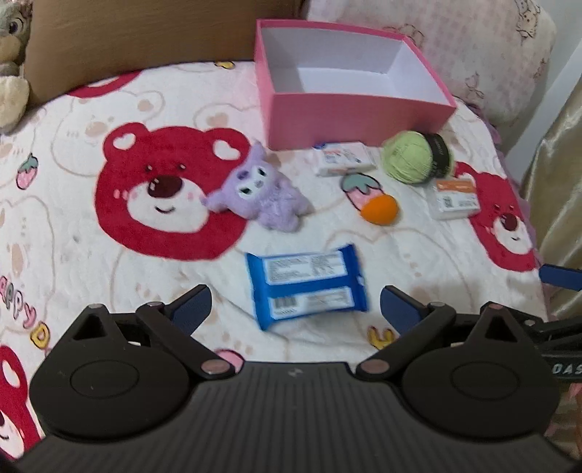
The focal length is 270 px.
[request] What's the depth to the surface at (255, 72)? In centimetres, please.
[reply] 42.7 cm
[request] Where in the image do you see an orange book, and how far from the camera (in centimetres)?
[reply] not in frame
